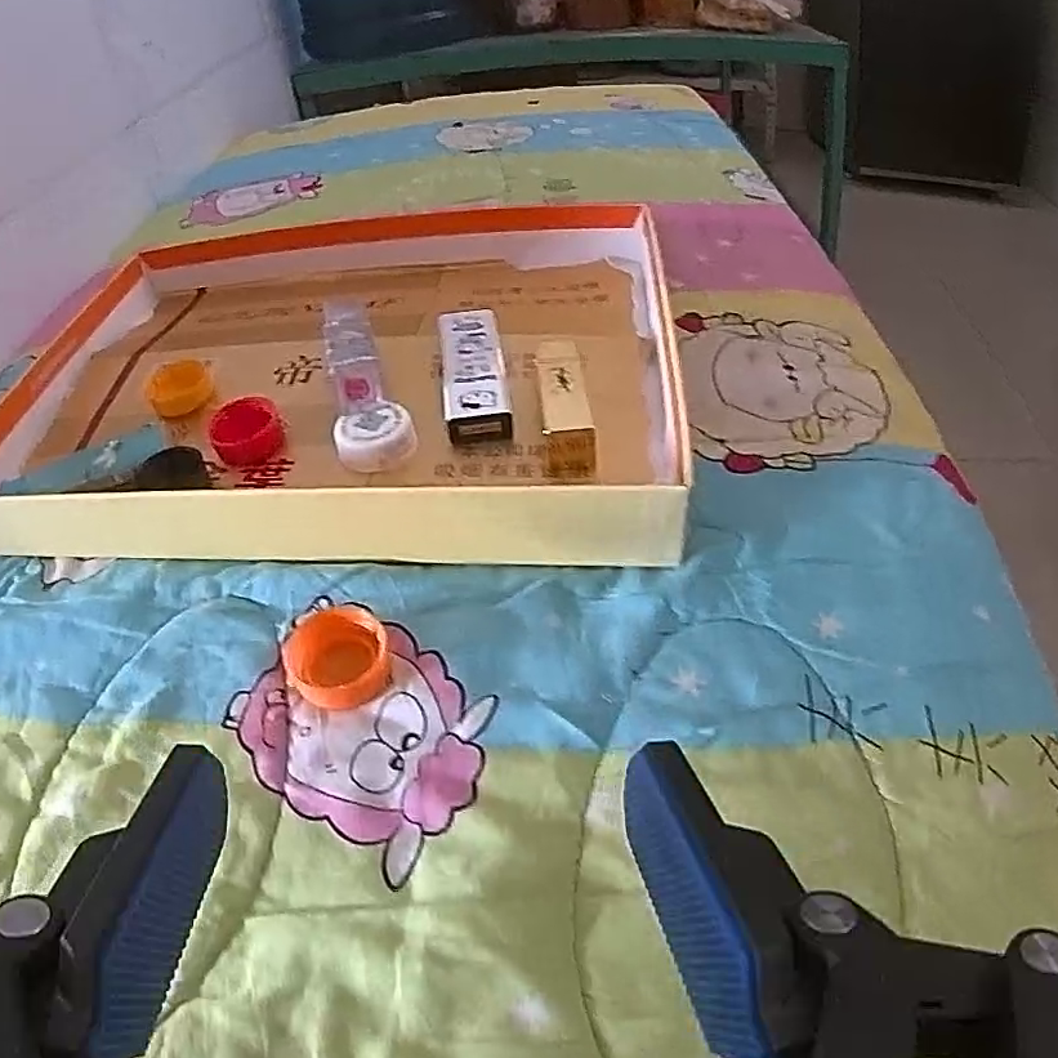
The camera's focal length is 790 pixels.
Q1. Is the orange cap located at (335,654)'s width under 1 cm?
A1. Nope.

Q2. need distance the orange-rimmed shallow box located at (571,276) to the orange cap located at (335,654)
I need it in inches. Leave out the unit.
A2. 10.0

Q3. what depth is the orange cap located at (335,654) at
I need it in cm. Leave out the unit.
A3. 23.9

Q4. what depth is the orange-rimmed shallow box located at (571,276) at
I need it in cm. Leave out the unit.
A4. 39.2

